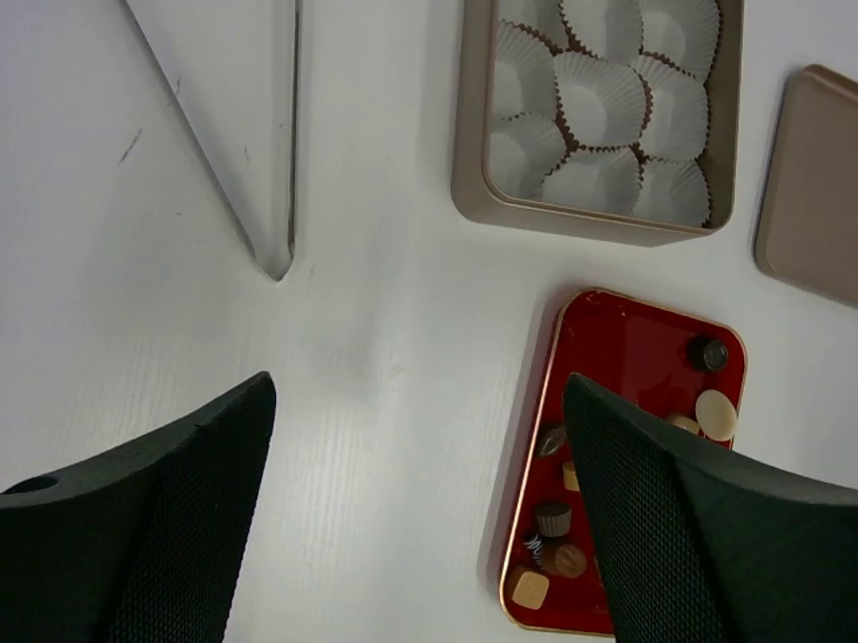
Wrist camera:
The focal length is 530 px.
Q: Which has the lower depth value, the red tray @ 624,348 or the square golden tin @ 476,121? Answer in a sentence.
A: Pretty sure it's the square golden tin.
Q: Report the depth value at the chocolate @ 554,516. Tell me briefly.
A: Close to 35.9 centimetres.
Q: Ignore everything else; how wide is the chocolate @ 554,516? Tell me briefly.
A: Close to 2.5 centimetres.
